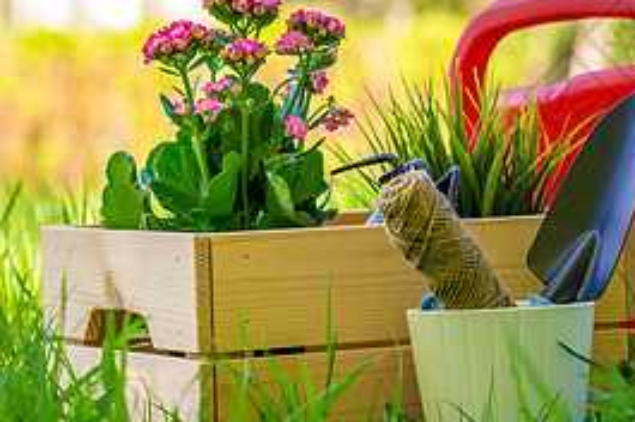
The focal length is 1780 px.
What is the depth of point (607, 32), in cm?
155.2
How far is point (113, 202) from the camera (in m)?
1.30
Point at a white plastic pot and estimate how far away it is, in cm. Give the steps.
Pixel: (502, 370)
Edges: (418, 377), (585, 365)
Size in pixels = √((585 − 418)² + (377 − 365)²) = 167 px
Real size ≈ 11.0 cm
Depth = focal length × real size ÷ size in pixels = 1780 × 11.0 ÷ 167 = 117.2 cm
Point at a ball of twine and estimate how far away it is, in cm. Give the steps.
Pixel: (439, 245)
Edges: (391, 181), (487, 308)
Size in pixels = √((487 − 391)² + (308 − 181)²) = 159 px
Real size ≈ 10.4 cm
Depth = focal length × real size ÷ size in pixels = 1780 × 10.4 ÷ 159 = 116.4 cm
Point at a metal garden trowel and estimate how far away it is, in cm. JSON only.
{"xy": [595, 205], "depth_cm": 123.1}
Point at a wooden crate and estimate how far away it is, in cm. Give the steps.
Pixel: (271, 308)
Edges: (46, 312), (631, 303)
Size in pixels = √((631 − 46)² + (312 − 303)²) = 585 px
Real size ≈ 40.5 cm
Depth = focal length × real size ÷ size in pixels = 1780 × 40.5 ÷ 585 = 123.2 cm
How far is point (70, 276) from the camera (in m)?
1.34
